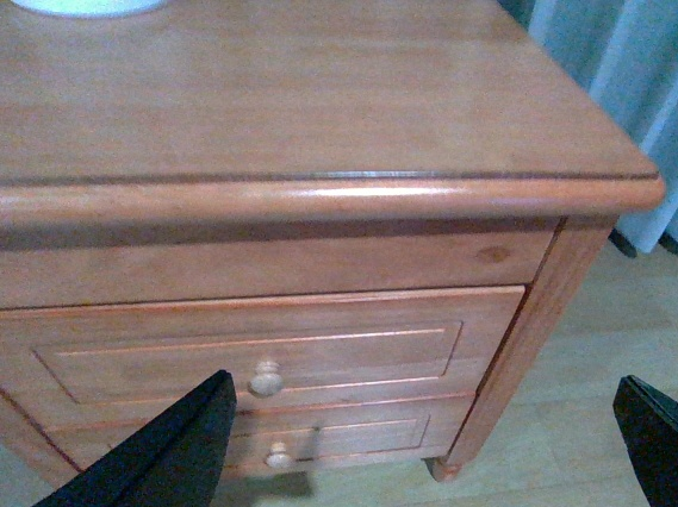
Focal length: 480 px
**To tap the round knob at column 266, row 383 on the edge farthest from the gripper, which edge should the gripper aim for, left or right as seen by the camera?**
left

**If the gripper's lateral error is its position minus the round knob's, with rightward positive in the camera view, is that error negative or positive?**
positive

